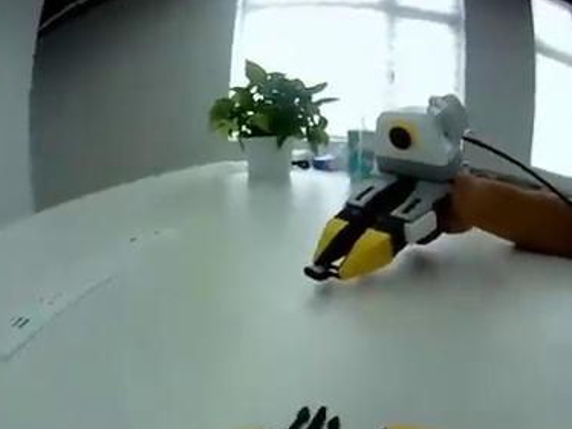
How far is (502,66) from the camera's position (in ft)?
6.234

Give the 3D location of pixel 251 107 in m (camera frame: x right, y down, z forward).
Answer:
(-0.104, -0.319, 0.922)

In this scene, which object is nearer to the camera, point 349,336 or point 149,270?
point 349,336

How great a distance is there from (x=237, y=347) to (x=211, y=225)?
29.2cm

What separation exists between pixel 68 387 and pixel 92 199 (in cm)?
81.4

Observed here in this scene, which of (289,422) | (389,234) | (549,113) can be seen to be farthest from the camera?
(549,113)

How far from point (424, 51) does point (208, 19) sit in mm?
1639

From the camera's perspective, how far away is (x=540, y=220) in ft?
1.085

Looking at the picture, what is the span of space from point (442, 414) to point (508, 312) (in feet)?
0.468

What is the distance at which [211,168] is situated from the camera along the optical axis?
1.436 metres

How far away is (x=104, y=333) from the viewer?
18.8cm

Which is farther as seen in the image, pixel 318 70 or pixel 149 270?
pixel 318 70

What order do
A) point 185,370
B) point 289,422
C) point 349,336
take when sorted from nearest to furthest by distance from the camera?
point 289,422 → point 185,370 → point 349,336

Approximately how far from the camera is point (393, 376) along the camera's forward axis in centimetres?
15.1

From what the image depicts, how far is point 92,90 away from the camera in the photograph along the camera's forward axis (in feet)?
7.928

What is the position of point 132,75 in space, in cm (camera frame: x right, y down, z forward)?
(-129.0, -123.2, 235.2)

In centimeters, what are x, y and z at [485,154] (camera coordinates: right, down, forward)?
(144.2, -51.6, 206.2)

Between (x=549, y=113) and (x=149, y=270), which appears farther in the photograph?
(x=549, y=113)

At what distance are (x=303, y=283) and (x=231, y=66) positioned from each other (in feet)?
7.816

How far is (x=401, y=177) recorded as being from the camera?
0.309m

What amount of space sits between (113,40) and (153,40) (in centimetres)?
44.5

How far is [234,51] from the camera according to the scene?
7.425 feet

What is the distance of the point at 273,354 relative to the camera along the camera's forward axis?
17.2cm
